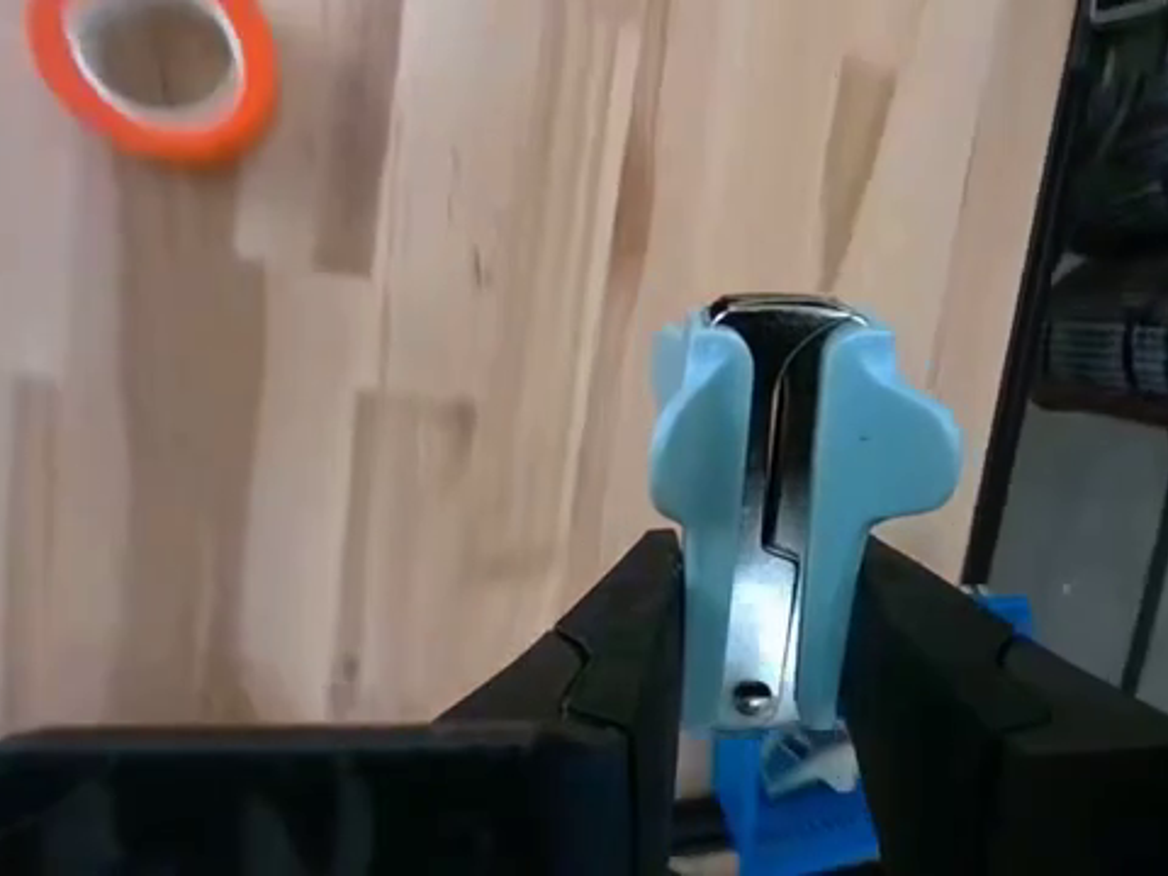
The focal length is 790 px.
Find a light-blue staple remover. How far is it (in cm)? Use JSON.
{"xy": [804, 451], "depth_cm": 8.9}
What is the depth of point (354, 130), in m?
0.271
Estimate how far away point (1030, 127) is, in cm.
40.2
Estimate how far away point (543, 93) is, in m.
0.296
